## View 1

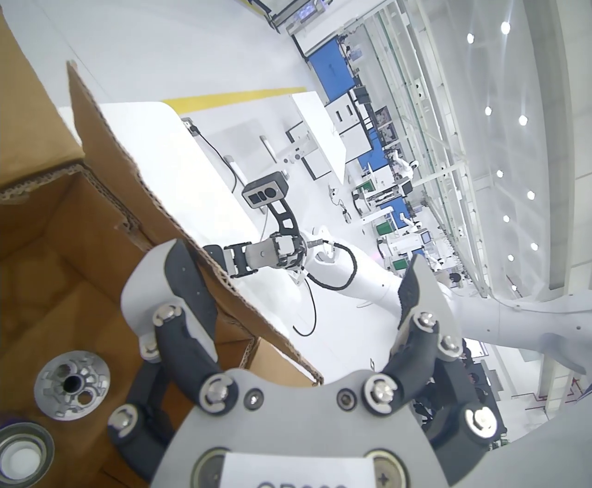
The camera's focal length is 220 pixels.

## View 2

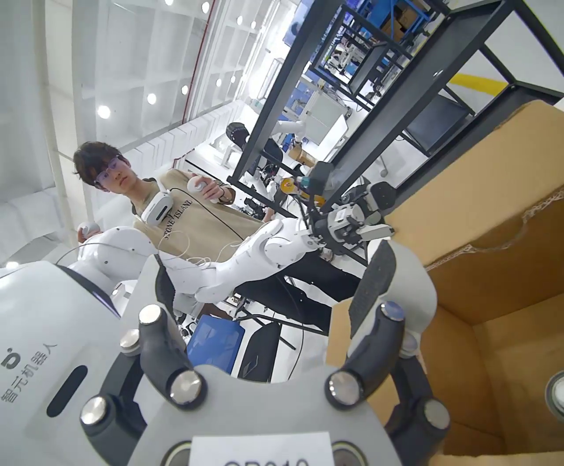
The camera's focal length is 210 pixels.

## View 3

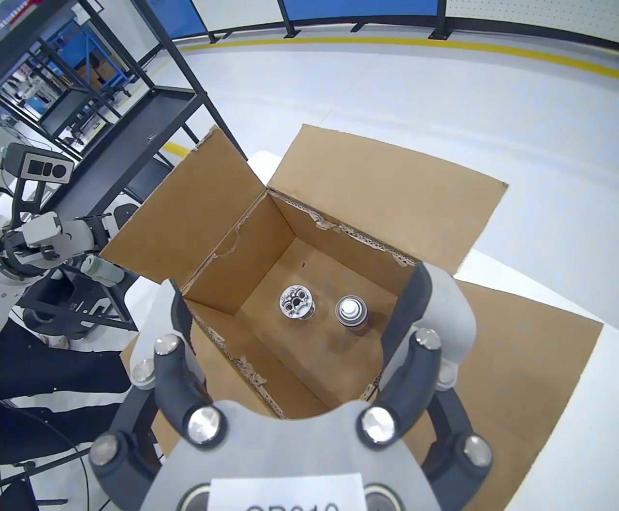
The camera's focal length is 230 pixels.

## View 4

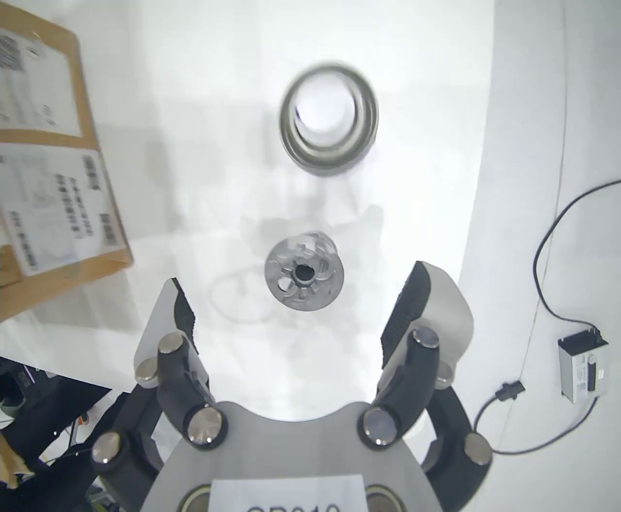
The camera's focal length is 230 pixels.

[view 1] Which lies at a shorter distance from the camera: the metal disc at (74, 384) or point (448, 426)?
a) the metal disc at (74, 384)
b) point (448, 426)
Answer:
b
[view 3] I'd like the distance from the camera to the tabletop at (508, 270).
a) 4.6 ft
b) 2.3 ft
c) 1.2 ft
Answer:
c
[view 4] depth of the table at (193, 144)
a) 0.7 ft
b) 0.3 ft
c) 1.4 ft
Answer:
a
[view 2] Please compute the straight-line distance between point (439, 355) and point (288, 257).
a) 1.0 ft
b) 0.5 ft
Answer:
a
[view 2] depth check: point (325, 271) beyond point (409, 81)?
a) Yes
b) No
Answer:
a
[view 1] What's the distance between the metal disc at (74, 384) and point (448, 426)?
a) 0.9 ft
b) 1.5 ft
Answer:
a
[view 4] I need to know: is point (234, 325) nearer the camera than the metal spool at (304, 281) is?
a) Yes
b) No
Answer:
b
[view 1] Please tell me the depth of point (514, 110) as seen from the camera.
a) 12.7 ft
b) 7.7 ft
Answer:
a
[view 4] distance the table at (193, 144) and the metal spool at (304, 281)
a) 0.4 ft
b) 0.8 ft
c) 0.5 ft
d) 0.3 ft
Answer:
c
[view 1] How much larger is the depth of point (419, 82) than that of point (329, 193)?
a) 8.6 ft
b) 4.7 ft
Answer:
b
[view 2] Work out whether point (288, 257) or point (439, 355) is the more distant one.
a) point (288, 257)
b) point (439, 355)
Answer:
a
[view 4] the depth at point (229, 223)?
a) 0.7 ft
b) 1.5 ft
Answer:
a
